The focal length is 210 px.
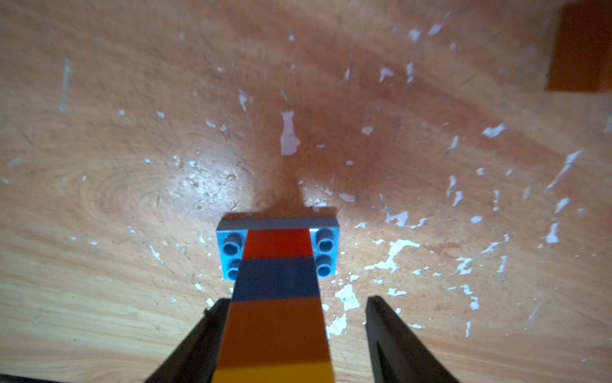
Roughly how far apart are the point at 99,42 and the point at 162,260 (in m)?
0.10

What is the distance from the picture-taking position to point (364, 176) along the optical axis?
0.11m

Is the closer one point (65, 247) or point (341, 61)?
point (341, 61)

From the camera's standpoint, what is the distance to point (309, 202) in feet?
0.38

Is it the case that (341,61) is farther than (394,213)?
No

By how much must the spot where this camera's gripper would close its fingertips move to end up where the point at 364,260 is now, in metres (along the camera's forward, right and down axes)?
(0.040, 0.040, -0.007)

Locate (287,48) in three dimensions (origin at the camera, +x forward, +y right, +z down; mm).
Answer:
(87, -5, -52)

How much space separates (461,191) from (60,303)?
0.25m

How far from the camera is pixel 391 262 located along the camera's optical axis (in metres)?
0.14

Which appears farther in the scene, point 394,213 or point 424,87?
point 394,213

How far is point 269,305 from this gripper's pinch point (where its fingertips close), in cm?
2.6

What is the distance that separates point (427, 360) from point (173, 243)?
0.12 meters

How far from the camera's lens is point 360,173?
111mm

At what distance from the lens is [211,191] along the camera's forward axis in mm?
110

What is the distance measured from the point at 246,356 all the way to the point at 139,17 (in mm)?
115

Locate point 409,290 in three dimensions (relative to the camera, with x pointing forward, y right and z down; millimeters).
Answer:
(148, 76, 67)

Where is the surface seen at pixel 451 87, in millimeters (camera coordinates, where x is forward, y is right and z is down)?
(97, 69, -42)

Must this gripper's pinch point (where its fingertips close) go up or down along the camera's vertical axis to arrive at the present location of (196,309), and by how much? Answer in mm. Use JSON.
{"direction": "down", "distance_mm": 25}

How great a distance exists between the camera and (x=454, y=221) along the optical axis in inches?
5.00

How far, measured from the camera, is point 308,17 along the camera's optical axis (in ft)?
0.27

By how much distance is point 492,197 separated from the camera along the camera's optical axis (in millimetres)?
122

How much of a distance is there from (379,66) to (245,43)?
5.6 centimetres

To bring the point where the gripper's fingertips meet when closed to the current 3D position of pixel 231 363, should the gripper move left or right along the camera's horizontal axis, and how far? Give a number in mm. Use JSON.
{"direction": "left", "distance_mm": 19}

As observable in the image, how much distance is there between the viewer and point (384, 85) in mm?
95

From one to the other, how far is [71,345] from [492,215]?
28.6 cm
